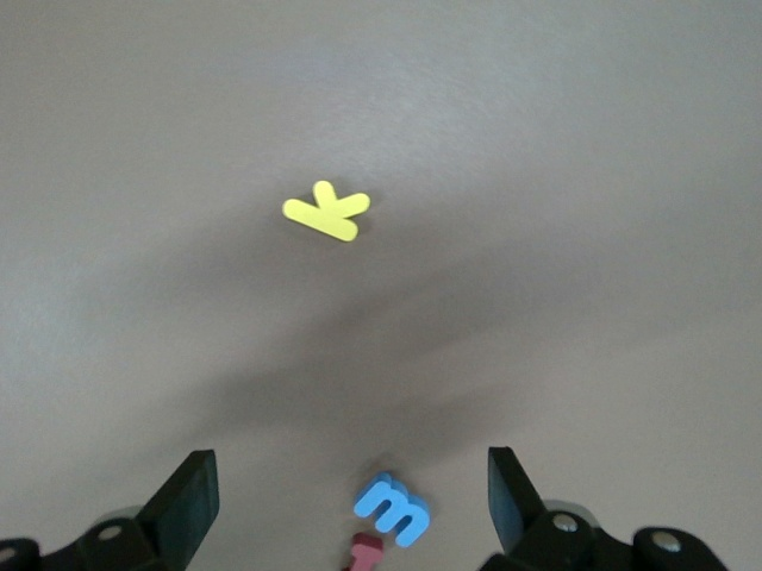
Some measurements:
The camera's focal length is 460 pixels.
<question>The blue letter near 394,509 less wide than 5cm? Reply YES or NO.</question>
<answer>YES</answer>
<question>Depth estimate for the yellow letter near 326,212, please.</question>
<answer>19.6cm</answer>
